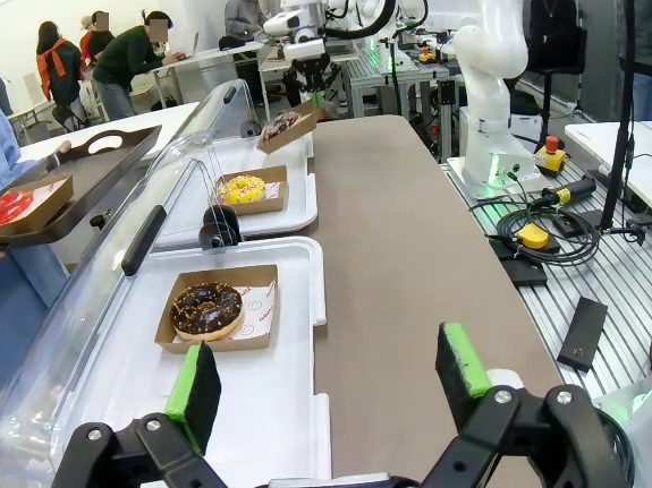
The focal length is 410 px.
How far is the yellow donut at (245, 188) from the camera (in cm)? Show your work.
True span ~ 8.5 cm
Edges: (219, 189), (264, 189)
Span in the image = 264 - 219 = 45 px
Depth = focal length * true span / span in the image = 410 * 8.5 / 45 = 77.4 cm
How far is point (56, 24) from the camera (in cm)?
361.0
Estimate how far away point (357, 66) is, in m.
2.606
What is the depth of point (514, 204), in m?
0.876
